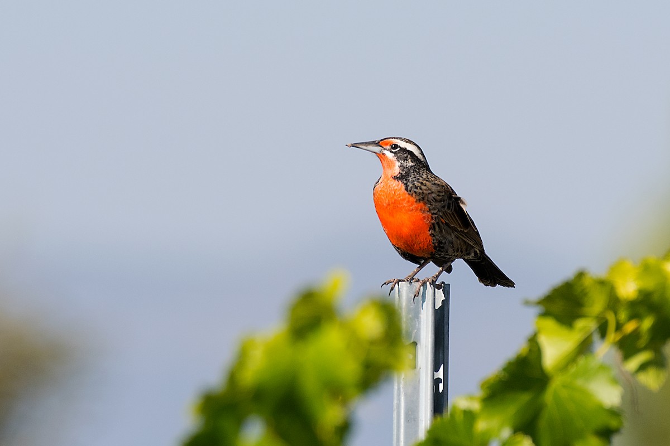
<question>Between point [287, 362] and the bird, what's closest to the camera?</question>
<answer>Going with point [287, 362].</answer>
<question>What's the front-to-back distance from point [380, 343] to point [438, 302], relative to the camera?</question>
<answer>It's 34.0 centimeters farther away.</answer>
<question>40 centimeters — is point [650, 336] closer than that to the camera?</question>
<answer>No.</answer>
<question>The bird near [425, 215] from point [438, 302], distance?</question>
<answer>Roughly 41.5 centimeters.</answer>
